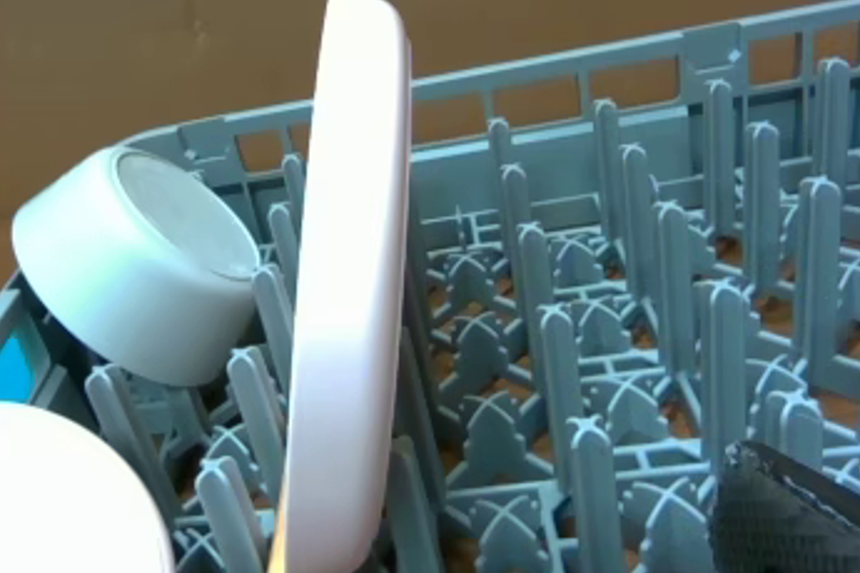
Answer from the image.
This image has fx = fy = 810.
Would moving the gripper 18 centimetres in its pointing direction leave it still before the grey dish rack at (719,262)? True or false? true
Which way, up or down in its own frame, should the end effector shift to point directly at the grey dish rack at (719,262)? Go down.
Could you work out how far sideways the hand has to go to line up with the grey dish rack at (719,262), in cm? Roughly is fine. Should be 20 centimetres right.
